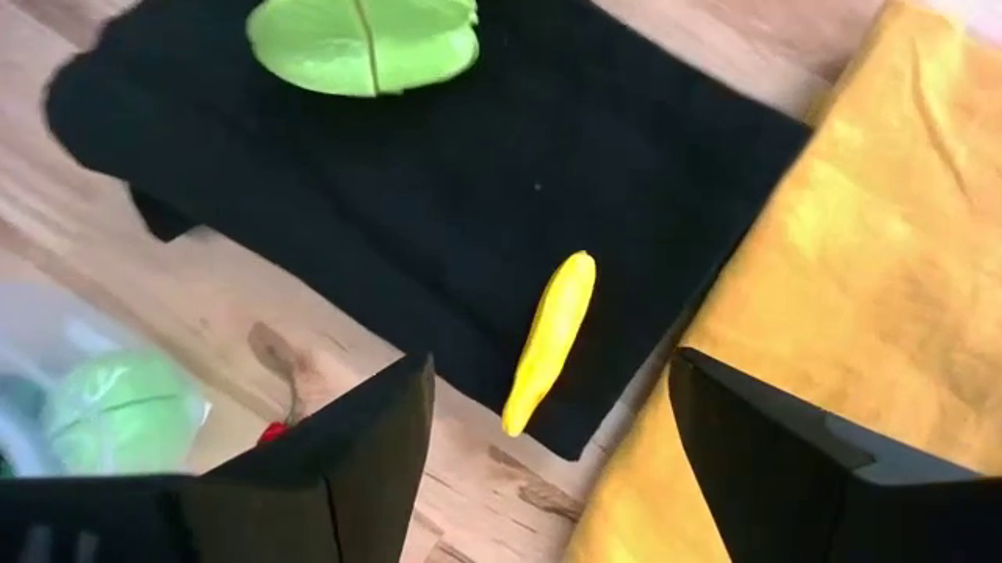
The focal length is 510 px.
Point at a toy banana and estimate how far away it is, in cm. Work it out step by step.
Position in the image: (548, 341)
Edges: (509, 436), (585, 252)
Span in pixels = √((585 − 509)² + (436 − 252)²) = 199 px
True span ≈ 6.7 cm
Distance from the camera = focal length × true span ÷ span in pixels = 510 × 6.7 ÷ 199 = 17.2 cm
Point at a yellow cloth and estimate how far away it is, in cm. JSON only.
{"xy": [814, 297], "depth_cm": 16.8}
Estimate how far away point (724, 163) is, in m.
0.168
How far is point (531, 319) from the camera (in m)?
0.183
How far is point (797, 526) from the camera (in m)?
0.066
